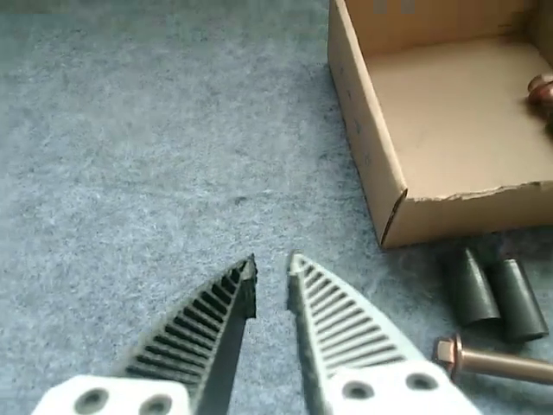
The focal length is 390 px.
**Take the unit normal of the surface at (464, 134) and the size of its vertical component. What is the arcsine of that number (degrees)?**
90

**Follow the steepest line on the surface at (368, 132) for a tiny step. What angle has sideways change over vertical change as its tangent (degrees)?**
1

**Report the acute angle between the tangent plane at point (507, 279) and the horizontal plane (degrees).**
14

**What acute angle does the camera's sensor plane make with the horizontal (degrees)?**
31

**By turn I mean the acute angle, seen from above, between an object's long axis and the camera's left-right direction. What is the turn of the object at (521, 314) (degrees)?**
86

